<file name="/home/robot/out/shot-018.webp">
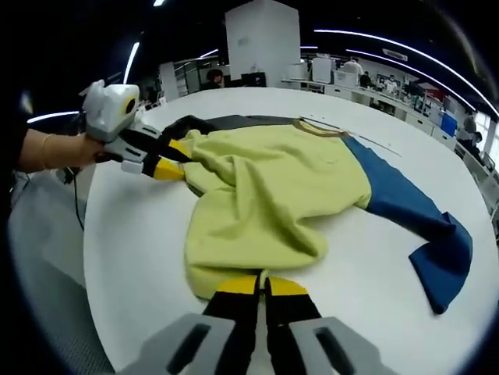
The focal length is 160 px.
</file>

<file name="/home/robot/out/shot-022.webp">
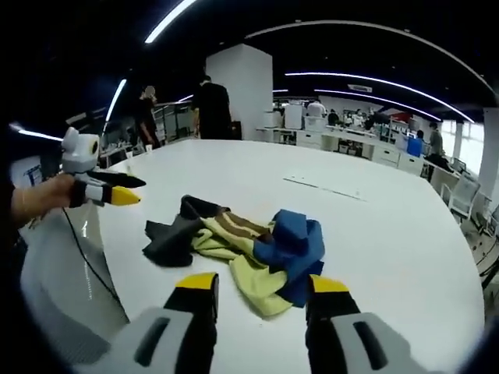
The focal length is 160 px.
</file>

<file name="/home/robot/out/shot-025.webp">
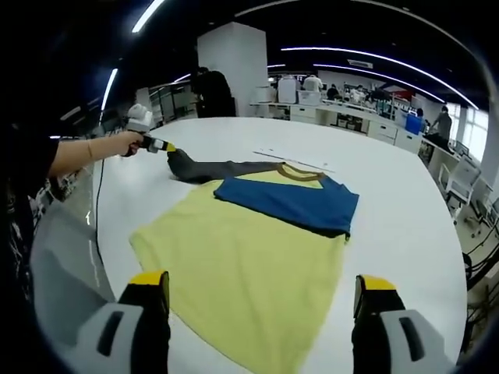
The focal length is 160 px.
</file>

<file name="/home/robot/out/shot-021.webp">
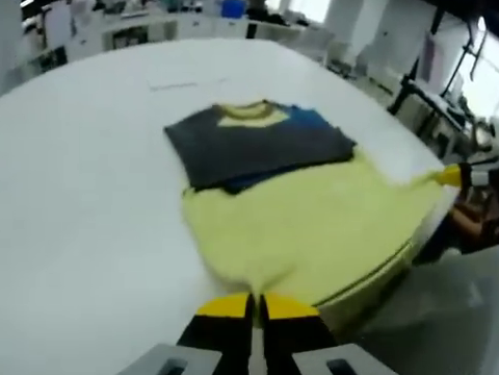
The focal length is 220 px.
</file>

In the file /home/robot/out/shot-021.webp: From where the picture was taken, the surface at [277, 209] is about 27.5 centimetres away.
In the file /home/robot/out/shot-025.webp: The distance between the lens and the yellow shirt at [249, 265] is 22.9 centimetres.
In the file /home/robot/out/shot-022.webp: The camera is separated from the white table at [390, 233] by 28.5 centimetres.
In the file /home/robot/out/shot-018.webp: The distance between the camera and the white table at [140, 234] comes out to 15.2 centimetres.
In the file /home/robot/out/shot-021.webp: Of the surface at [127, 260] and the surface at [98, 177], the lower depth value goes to the surface at [127, 260].
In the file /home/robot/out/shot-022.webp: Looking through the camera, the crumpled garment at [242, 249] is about 25.2 centimetres away.
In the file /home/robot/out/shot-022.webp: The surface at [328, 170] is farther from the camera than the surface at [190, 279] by 57.3 centimetres.
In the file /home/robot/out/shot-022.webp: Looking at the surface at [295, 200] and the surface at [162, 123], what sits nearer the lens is the surface at [295, 200].
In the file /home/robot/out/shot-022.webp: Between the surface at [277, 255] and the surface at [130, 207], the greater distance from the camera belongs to the surface at [130, 207].
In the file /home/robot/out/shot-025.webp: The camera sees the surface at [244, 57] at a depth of 221.2 centimetres.
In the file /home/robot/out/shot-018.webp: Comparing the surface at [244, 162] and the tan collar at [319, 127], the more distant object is the tan collar at [319, 127].
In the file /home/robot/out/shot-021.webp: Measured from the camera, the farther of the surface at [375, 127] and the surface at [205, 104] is the surface at [375, 127].
